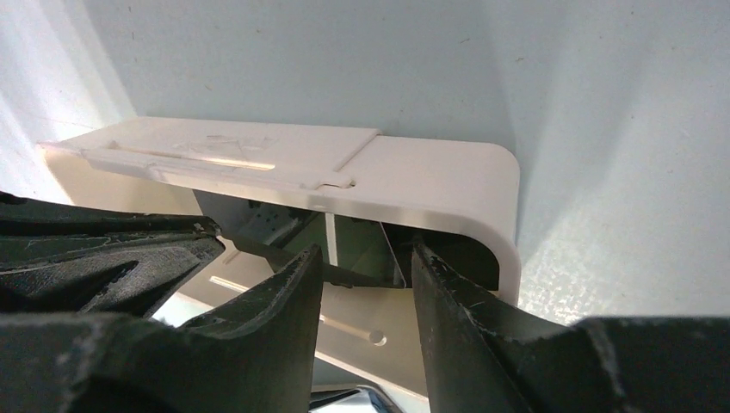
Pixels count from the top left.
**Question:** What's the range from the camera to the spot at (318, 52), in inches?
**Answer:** approx. 6.2 in

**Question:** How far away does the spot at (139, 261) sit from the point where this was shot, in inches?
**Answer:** approx. 6.2 in

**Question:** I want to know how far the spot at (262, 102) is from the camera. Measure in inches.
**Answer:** approx. 7.5 in

